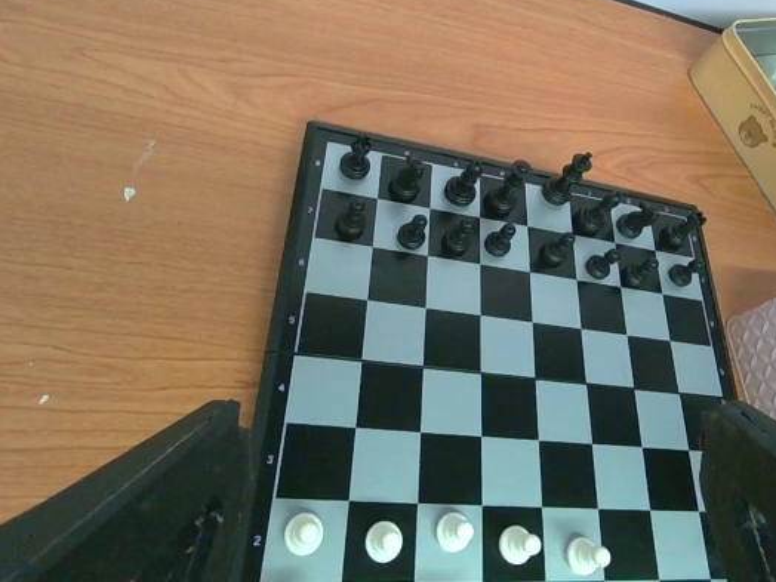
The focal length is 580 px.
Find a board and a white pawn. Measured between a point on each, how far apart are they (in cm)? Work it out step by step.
Board: pixel (508, 390), depth ≈ 30.6 cm
White pawn: pixel (519, 544), depth ≈ 26.4 cm
Offset across the image ≈ 5.9 cm
Depth offset = 30.6 - 26.4 = 4.2 cm
Total distance = sqrt(offset across the image^2 + depth offset^2) = sqrt(5.9^2 + 4.2^2) = 7.2 cm
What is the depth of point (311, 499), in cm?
25.1
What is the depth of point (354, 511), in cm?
25.4
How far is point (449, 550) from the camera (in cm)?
25.8
